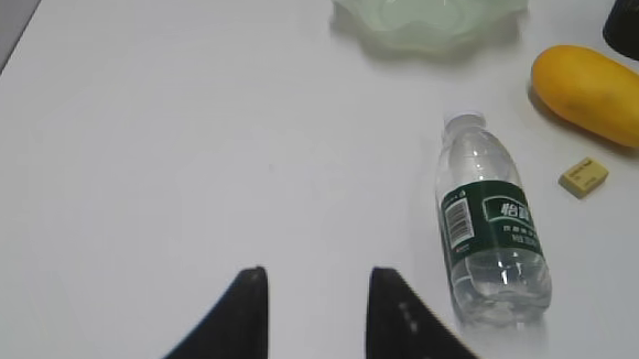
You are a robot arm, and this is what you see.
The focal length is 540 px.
Q1. lateral offset of the smooth yellow-orange mango from the gripper fingers? Report lengths in millimeters. Count left as positive.
A1. -231

Q2. Please estimate the fingertips' distance from the bottle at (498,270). Report lengths in millimeters.
A2. 250

Q3. lateral offset of the yellow eraser from the gripper fingers? Report lengths in millimeters. Use signs: + is left.
A3. -218

